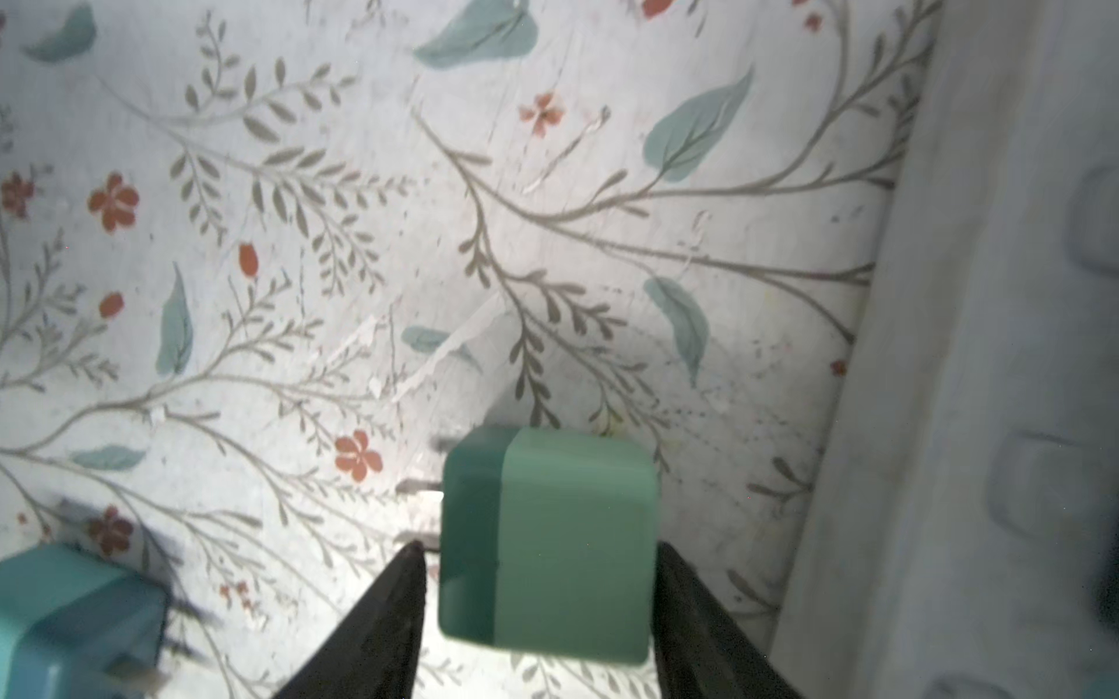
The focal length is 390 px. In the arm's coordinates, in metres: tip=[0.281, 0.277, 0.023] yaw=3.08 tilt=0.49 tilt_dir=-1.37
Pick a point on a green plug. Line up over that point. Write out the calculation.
Green plug: at (576, 533)
Going straight down, the gripper lands at: (534, 564)
Gap right in the picture ≈ 0.010 m
Gap up in the picture ≈ 0.014 m
Picture right, in the arm's axes = (cos(yaw), sin(yaw)) = (cos(3.08), sin(3.08)) = (-0.998, 0.062)
Picture up, in the arm's axes = (-sin(yaw), cos(yaw)) = (-0.062, -0.998)
Move = gap right × picture right + gap up × picture up = 0.010 × (-0.998, 0.062) + 0.014 × (-0.062, -0.998) = (-0.011, -0.013) m
Goal = tip + move = (0.281, 0.277) + (-0.011, -0.013) = (0.270, 0.264) m
Distance to move = √((-0.011)² + (-0.013)²) = 0.017 m
Lined up already (within 0.02 m)? 0.017 < 0.02, so yes
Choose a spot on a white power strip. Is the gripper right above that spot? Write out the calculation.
White power strip: at (998, 363)
Going straight down, the gripper lands at: (534, 564)
Gap right in the picture ≈ 0.081 m
Gap up in the picture ≈ 0.046 m
Picture right, in the arm's axes = (cos(yaw), sin(yaw)) = (cos(3.08), sin(3.08)) = (-0.998, 0.062)
Picture up, in the arm's axes = (-sin(yaw), cos(yaw)) = (-0.062, -0.998)
Move = gap right × picture right + gap up × picture up = 0.081 × (-0.998, 0.062) + 0.046 × (-0.062, -0.998) = (-0.084, -0.041) m
Goal = tip + move = (0.281, 0.277) + (-0.084, -0.041) = (0.197, 0.236) m
Distance to move = √((-0.084)² + (-0.041)²) = 0.093 m
Lined up (within 0.02 m)? 0.093 ≥ 0.02, so no
